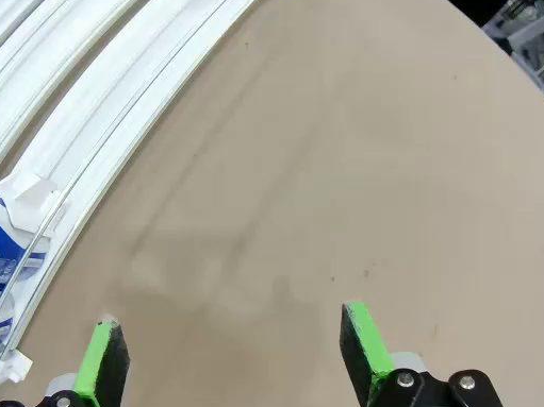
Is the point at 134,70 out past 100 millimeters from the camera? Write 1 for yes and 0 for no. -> 1
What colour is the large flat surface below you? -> The surface is tan.
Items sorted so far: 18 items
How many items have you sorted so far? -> 18 items
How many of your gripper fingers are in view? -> Two of my gripper fingers are in view.
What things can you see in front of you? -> I can see my two gripper fingers, a plain tan surface, some curved white strips or rails, and part of a blue and white item behind them.
